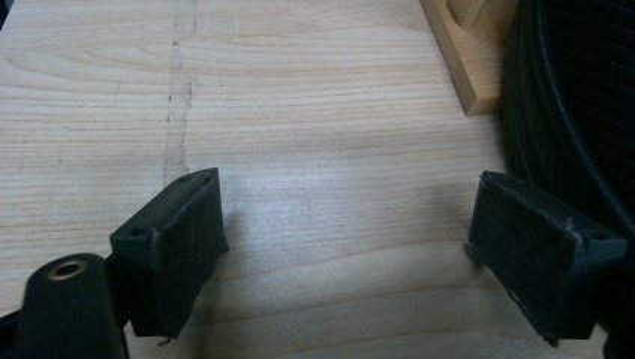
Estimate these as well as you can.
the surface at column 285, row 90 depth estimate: 13.1 cm
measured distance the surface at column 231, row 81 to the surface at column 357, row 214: 7.5 cm
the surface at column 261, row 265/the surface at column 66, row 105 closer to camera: the surface at column 261, row 265
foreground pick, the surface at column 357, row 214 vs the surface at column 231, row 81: the surface at column 357, row 214
